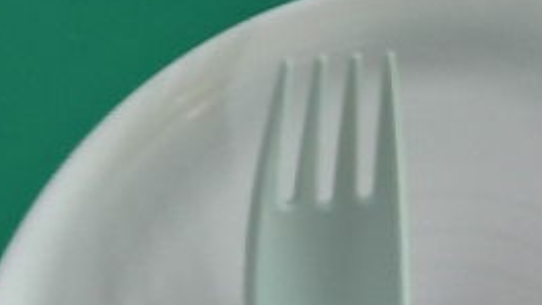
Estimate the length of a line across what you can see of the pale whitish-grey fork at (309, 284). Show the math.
Real span ≈ 2.7 cm
Endpoints: (244, 284), (409, 284)
Span in the image = 409 - 244 = 165 px
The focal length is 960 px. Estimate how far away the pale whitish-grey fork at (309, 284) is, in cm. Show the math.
Distance = focal length * real span / span in the image = 960 * 2.7 / 165 = 15.7 cm
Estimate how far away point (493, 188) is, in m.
0.186
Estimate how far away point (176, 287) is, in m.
0.180
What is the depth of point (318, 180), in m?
0.165
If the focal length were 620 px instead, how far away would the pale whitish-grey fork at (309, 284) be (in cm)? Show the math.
Distance = focal length * real span / span in the image = 620 * 2.7 / 165 = 10.1 cm
